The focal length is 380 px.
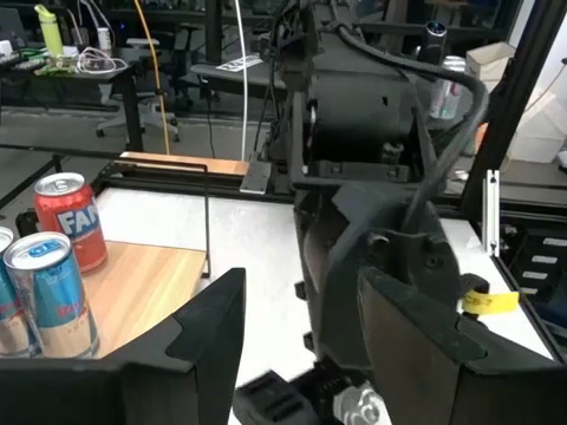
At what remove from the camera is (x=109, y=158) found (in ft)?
8.19

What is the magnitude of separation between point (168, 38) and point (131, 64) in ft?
4.36

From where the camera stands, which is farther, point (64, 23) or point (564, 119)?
point (564, 119)

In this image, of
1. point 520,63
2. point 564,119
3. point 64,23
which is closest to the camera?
point 520,63

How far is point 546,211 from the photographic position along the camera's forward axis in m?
0.75

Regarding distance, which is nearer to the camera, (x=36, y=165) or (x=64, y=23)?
(x=64, y=23)

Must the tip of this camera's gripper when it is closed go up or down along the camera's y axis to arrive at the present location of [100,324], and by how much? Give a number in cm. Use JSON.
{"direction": "down", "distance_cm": 10.2}

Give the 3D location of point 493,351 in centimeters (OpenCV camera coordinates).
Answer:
(3.3, 2.2, 6.2)

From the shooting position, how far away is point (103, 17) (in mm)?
2159

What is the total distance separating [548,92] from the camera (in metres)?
2.86

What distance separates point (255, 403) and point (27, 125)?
339.5 centimetres

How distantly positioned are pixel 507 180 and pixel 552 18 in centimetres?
252.5

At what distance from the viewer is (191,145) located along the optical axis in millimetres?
2729

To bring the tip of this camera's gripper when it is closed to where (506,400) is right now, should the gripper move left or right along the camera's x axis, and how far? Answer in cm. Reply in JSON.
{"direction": "right", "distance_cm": 2.5}

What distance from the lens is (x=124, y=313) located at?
422mm

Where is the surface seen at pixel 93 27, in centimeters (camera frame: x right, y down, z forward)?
(-105.6, -102.8, 206.4)

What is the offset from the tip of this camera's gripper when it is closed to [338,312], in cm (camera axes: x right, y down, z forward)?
(1.8, 2.1, 4.8)

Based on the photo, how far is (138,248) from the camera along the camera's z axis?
20.49 inches

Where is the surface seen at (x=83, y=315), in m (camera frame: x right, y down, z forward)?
(-0.186, 0.096, 0.341)

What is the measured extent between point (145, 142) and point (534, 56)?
2454 mm

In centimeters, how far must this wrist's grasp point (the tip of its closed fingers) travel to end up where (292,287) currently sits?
44.6

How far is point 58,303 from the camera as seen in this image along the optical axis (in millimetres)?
313

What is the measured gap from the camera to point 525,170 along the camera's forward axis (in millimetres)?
2923

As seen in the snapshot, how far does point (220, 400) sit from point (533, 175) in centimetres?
336.6

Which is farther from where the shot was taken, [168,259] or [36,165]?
[36,165]

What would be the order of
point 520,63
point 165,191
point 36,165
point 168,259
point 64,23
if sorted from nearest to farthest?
point 168,259
point 520,63
point 165,191
point 64,23
point 36,165

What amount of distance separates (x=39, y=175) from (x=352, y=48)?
2571 mm
